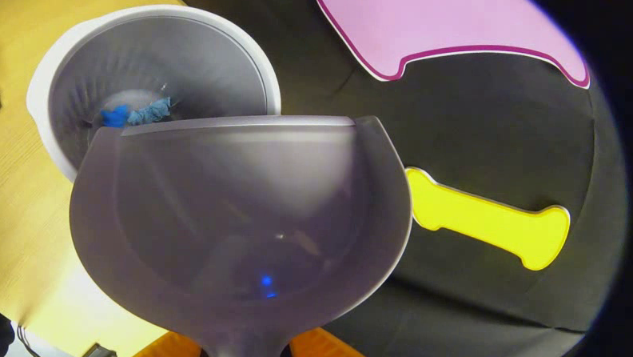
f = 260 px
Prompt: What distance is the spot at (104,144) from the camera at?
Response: 130 millimeters

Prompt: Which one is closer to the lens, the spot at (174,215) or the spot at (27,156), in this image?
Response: the spot at (174,215)

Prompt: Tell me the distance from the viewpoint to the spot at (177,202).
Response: 152 millimeters

